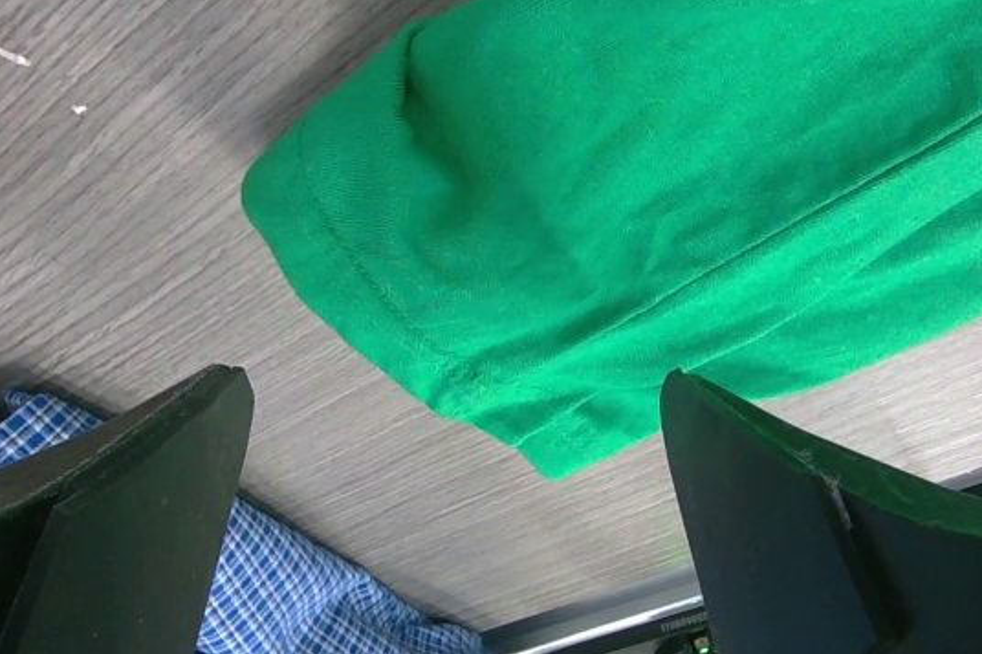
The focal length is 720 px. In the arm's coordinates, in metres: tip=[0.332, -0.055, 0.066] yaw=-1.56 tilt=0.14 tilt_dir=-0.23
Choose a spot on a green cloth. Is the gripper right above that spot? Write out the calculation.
Green cloth: pixel (731, 136)
Spot straight below the gripper: (451, 307)
Offset right in the image ≈ 0.056 m
Offset up in the image ≈ 0.040 m
Image right, in the arm's axes = (cos(yaw), sin(yaw)) = (cos(-1.56), sin(-1.56)) = (0.011, -1.000)
Image up, in the arm's axes = (-sin(yaw), cos(yaw)) = (1.000, 0.011)
Move = offset right × image right + offset up × image up = 0.056 × (0.011, -1.000) + 0.040 × (1.000, 0.011) = (0.041, -0.056) m
Target = tip + move = (0.332, -0.055) + (0.041, -0.056) = (0.373, -0.111) m
Length of the move = √(0.041² + (-0.056)²) = 0.069 m
Lined up (within 0.02 m)? 0.069 ≥ 0.02, so no
